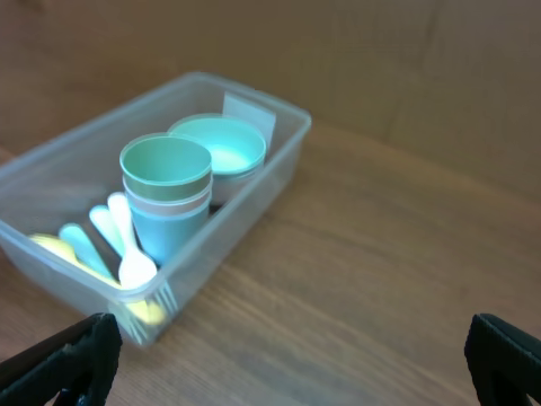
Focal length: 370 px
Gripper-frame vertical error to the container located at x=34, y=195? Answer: down: 65 mm
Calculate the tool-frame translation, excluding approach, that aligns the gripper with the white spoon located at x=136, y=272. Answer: left: 142 mm and down: 131 mm
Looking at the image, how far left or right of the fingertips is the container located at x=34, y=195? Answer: left: 239 mm
